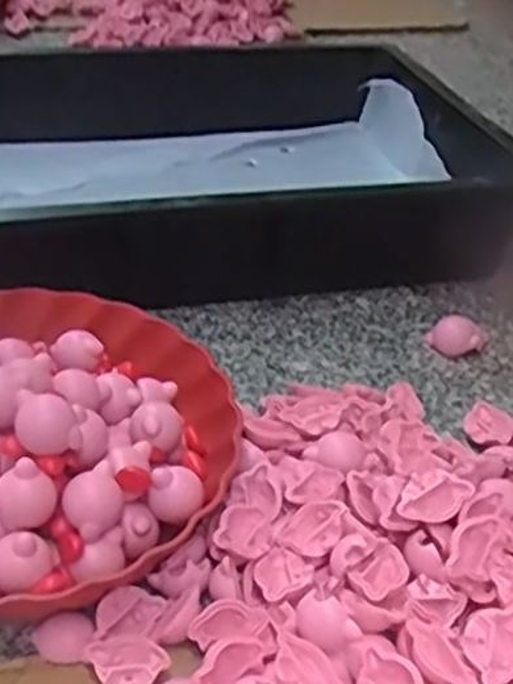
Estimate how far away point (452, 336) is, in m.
0.618
